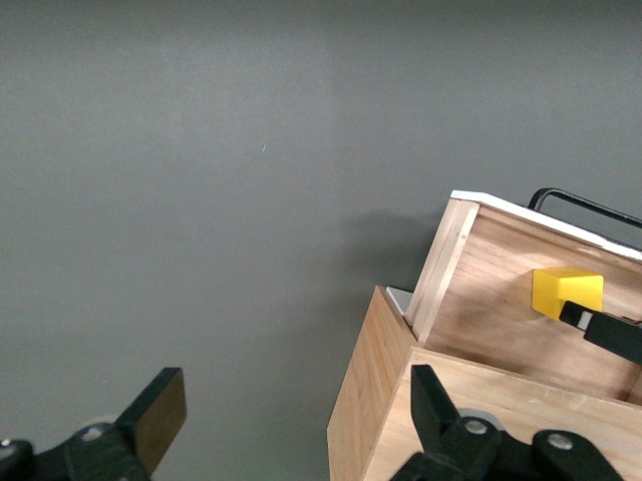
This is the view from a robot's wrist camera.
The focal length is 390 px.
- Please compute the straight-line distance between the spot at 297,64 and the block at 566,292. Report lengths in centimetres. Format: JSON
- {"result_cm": 42.2}
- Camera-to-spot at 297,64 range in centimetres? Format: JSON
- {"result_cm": 51.2}
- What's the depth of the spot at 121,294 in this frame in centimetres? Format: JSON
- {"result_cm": 57.1}
